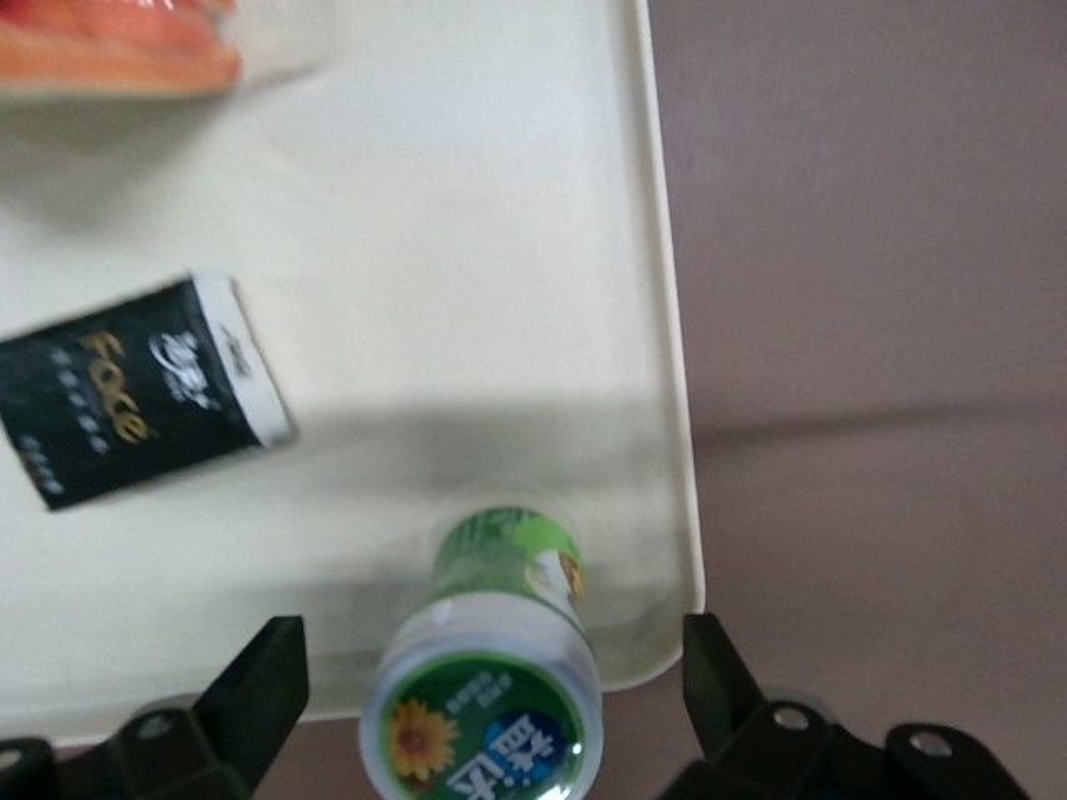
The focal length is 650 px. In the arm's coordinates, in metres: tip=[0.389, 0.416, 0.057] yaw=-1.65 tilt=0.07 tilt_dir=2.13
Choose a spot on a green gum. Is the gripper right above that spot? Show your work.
Green gum: pixel (489, 669)
Where the gripper would land: (500, 621)
Error right in the picture ≈ 0.000 m
Error up in the picture ≈ 0.000 m
Picture right, in the arm's axes = (cos(yaw), sin(yaw)) = (cos(-1.65), sin(-1.65)) = (-0.079, -0.997)
Picture up, in the arm's axes = (-sin(yaw), cos(yaw)) = (0.997, -0.079)
Move = error right × picture right + error up × picture up = 0.000 × (-0.079, -0.997) + 0.000 × (0.997, -0.079) = (0.000, 0.000) m
Target = tip + move = (0.389, 0.416) + (0.000, 0.000) = (0.389, 0.416) m
Length of the move = √(0.000² + 0.000²) = 0.000 m
Lined up (within 0.02 m)? 0.000 < 0.02, so yes
